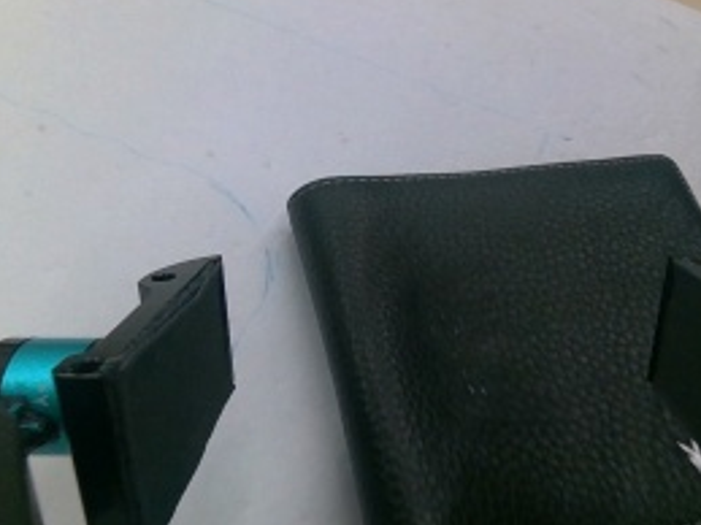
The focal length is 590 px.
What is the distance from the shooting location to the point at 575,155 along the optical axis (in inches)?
7.44

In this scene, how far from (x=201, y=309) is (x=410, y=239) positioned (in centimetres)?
6.2

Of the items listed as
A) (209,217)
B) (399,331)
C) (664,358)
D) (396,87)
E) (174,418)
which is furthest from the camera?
(396,87)

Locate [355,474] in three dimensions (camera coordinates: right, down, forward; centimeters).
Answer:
(0.1, 4.1, 11.2)

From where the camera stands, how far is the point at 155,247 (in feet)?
0.492

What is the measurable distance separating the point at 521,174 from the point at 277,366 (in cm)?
8.1

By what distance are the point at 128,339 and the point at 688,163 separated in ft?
0.625

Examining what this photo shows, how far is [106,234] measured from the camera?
0.493ft

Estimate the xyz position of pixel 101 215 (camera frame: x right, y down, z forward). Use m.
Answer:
(-0.063, -0.012, 0.154)

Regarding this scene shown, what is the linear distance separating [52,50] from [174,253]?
87mm

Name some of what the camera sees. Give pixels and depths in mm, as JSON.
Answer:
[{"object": "wallet", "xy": [521, 369], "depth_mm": 122}]

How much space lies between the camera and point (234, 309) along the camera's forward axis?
0.141 m

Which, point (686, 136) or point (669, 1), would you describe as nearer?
point (686, 136)

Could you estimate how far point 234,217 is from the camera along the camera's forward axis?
158 mm

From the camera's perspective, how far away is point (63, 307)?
0.451ft

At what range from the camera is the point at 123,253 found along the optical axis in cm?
14.8

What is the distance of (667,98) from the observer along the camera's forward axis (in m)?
0.213

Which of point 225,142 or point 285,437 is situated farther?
point 225,142
